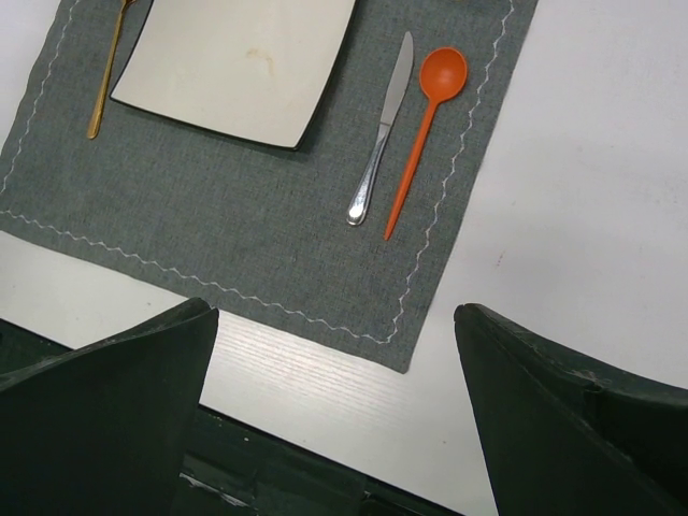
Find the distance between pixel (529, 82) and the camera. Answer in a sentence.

Seen from the camera, pixel (529, 82) lies at a depth of 36.4 cm.

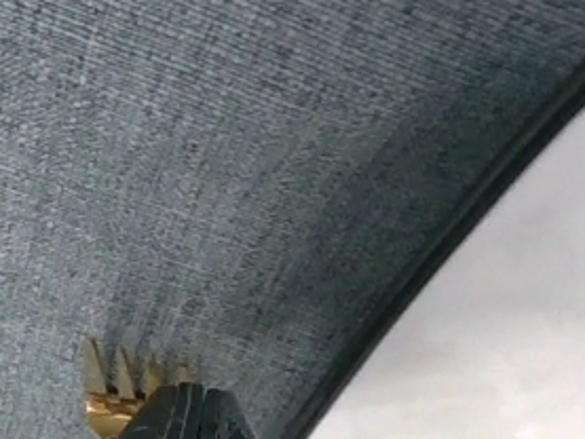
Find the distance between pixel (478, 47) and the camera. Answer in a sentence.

Seen from the camera, pixel (478, 47) lies at a depth of 11.9 cm.

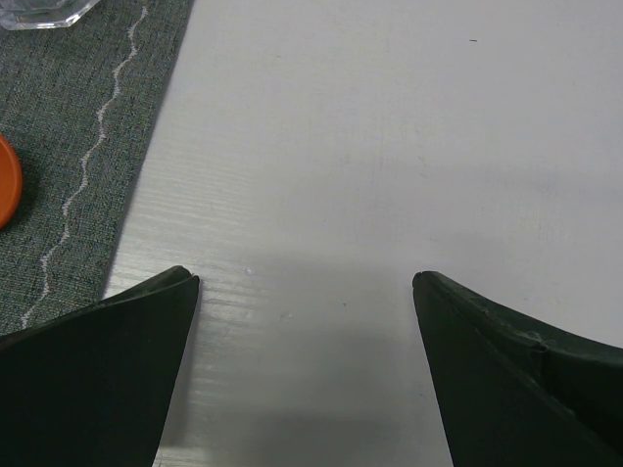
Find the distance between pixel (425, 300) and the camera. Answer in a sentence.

Seen from the camera, pixel (425, 300) lies at a depth of 13.9 cm.

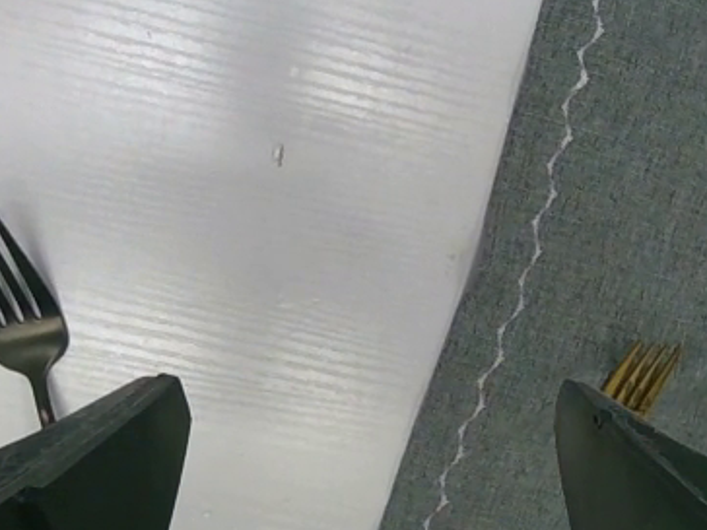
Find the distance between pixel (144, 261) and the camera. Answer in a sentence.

Seen from the camera, pixel (144, 261) lies at a depth of 26.8 cm.

